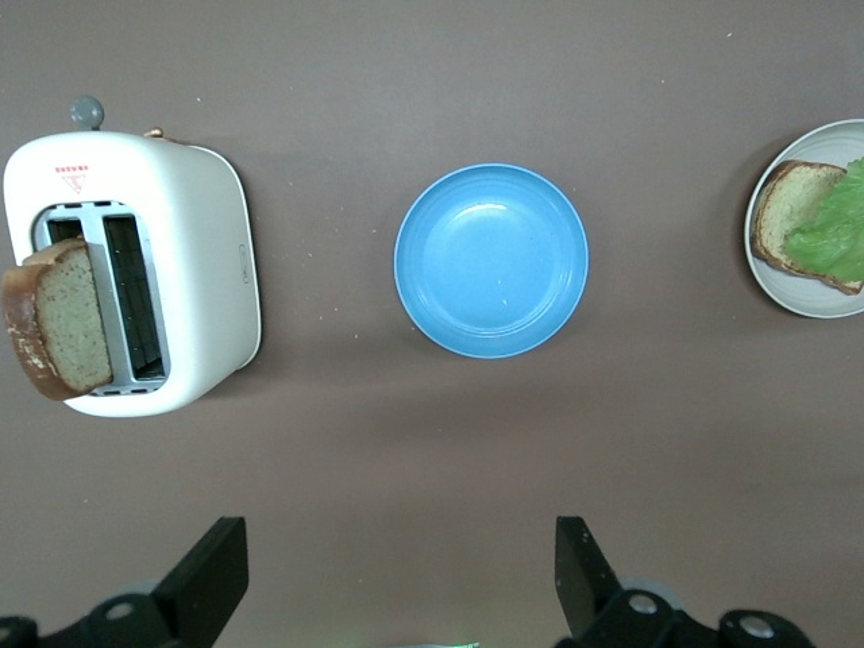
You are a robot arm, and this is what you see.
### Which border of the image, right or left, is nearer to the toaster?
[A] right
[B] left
B

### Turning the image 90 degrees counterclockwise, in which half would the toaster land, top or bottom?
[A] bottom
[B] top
A

